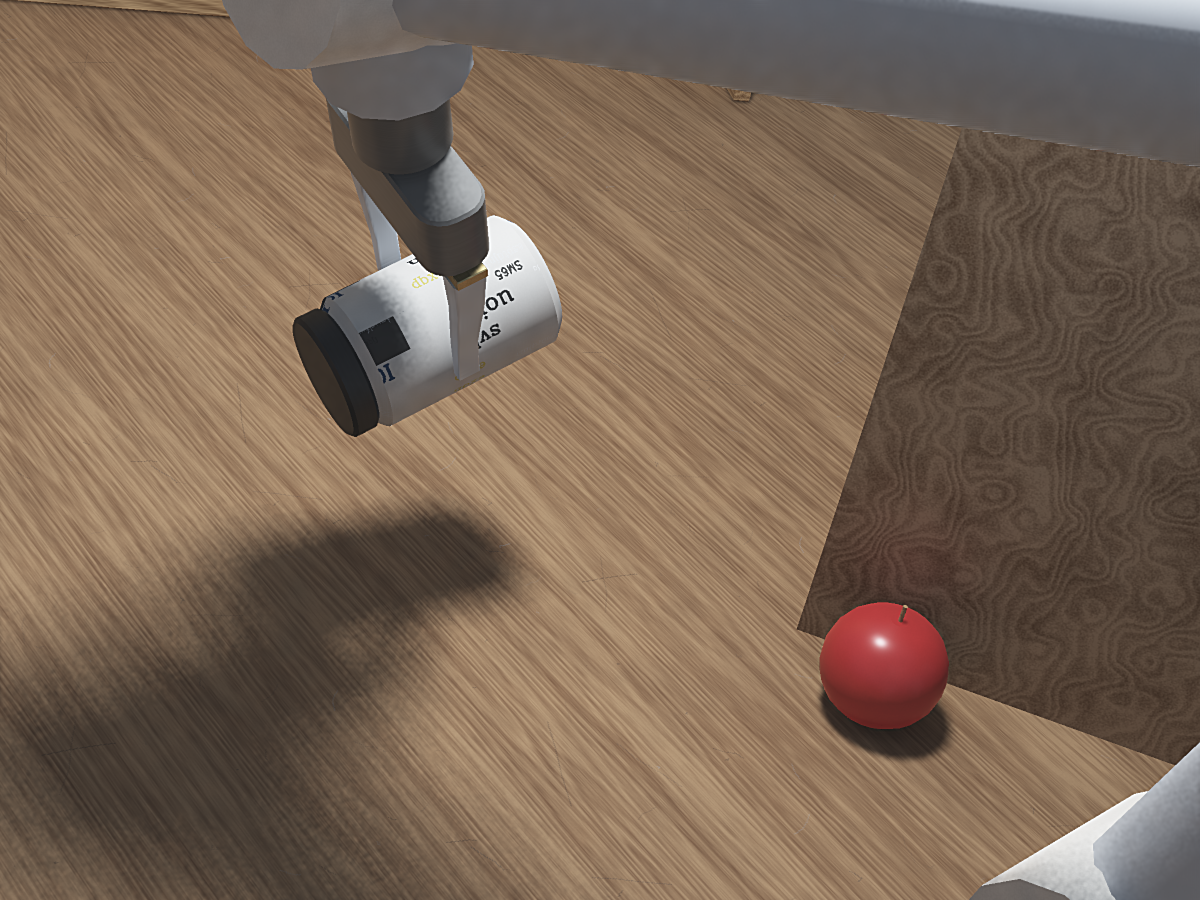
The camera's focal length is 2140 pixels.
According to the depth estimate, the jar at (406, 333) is 1.064 metres from the camera.
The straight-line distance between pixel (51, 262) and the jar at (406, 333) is 0.420 metres.
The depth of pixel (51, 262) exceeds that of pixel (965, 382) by 0.269 metres.
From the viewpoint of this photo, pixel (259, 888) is 0.992 metres away.
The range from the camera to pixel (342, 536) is 1.217 metres.
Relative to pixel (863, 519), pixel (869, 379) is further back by 0.294 metres.
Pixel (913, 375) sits 1.125 metres from the camera.
